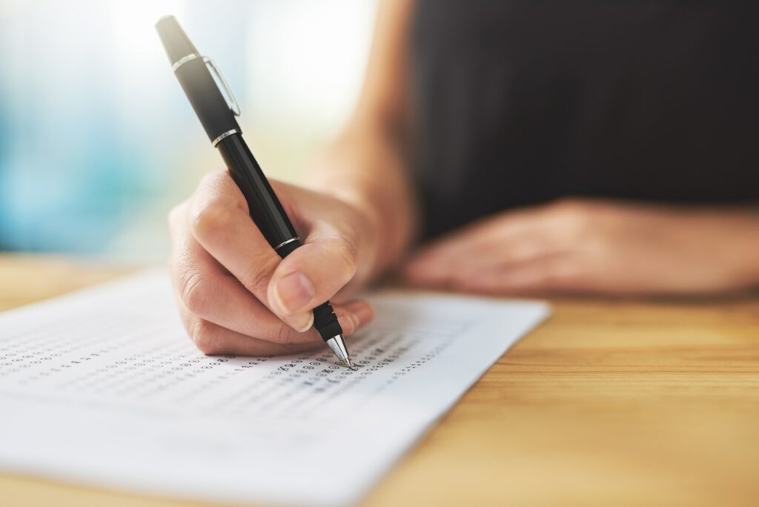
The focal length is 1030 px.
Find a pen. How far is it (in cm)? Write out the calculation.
Pixel: (241, 158)
Edge pixels: (164, 16), (350, 365)
Apparent size = √((350 - 164)² + (365 - 16)²) = 395 px
True size ≈ 13.7 cm
Depth = focal length × true size / apparent size = 1030 × 13.7 / 395 = 35.7 cm
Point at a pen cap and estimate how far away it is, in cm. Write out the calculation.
Pixel: (196, 80)
Edge pixels: (161, 18), (227, 134)
Apparent size = √((227 - 161)² + (134 - 18)²) = 133 px
True size ≈ 4.7 cm
Depth = focal length × true size / apparent size = 1030 × 4.7 / 133 = 36.4 cm
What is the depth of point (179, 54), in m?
0.363
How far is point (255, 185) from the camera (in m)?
0.353
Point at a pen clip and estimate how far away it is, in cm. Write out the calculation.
Pixel: (224, 84)
Edge pixels: (207, 56), (239, 115)
Apparent size = √((239 - 207)² + (115 - 56)²) = 67 px
True size ≈ 2.4 cm
Depth = focal length × true size / apparent size = 1030 × 2.4 / 67 = 36.9 cm
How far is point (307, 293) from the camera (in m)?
0.329
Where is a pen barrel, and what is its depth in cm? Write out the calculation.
Pixel: (270, 217)
Edge pixels: (227, 136), (334, 336)
Apparent size = √((334 - 227)² + (336 - 136)²) = 227 px
True size ≈ 7.7 cm
Depth = focal length × true size / apparent size = 1030 × 7.7 / 227 = 34.9 cm
